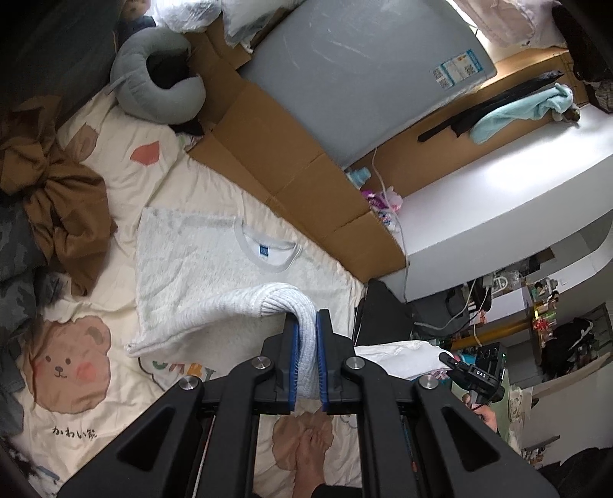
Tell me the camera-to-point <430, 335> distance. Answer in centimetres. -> 106.1 cm
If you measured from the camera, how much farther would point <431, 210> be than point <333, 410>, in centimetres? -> 69.9 cm
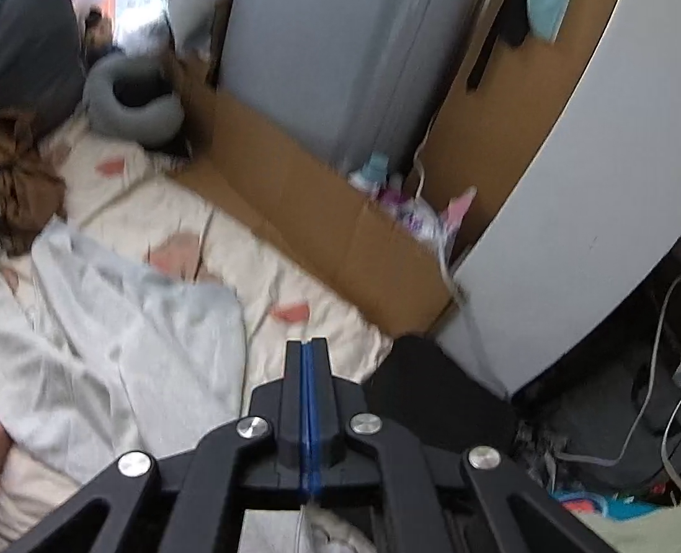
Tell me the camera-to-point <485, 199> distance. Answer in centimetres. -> 86.0 cm
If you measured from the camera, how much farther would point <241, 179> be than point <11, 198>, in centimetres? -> 35.4 cm
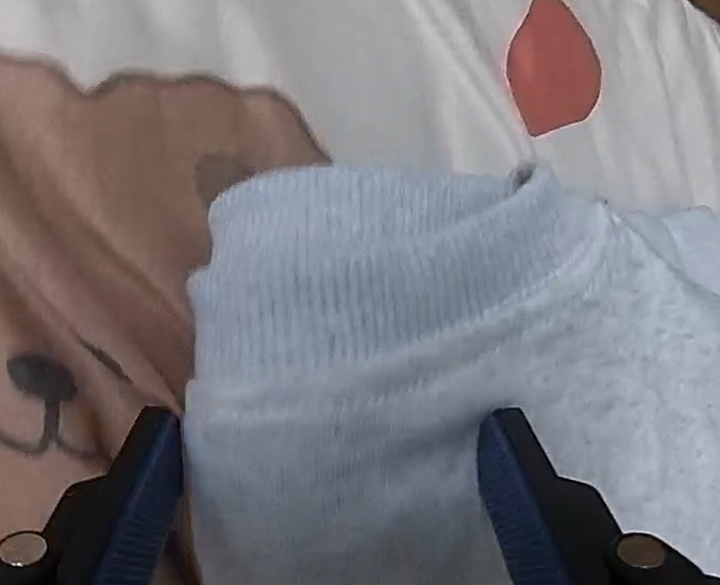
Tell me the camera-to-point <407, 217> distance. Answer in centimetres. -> 10.7 cm
